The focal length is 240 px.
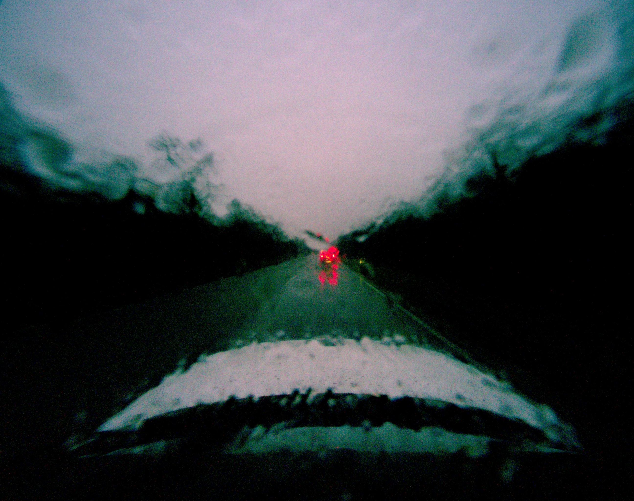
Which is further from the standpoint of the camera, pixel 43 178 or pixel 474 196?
pixel 474 196

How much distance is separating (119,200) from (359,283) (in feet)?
52.6

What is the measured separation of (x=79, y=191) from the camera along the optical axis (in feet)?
37.2

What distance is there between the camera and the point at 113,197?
12.6 m

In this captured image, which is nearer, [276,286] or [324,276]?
[276,286]

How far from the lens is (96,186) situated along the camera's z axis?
11.7m

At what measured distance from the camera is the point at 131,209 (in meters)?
13.9

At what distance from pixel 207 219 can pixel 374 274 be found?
17.1 meters

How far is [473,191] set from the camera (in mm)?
12617

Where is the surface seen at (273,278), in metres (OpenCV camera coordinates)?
(-2.85, 1.69, 14.00)

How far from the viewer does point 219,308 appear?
6375mm

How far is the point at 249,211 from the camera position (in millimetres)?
35920

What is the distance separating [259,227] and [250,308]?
3265cm

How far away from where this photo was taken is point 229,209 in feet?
115

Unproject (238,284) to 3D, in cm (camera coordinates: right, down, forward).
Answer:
(-381, 161, 1085)

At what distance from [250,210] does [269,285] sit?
27.6 meters

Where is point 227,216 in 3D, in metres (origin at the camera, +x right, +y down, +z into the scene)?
(-11.59, -3.99, 29.27)

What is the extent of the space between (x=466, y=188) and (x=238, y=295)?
1213 cm

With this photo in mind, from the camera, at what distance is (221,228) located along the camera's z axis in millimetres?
26962

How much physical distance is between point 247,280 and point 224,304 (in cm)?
541

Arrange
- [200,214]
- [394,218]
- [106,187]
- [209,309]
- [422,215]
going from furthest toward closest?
[394,218] → [200,214] → [422,215] → [106,187] → [209,309]

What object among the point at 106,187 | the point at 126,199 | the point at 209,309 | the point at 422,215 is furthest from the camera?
the point at 422,215

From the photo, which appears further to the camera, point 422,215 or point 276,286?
point 422,215
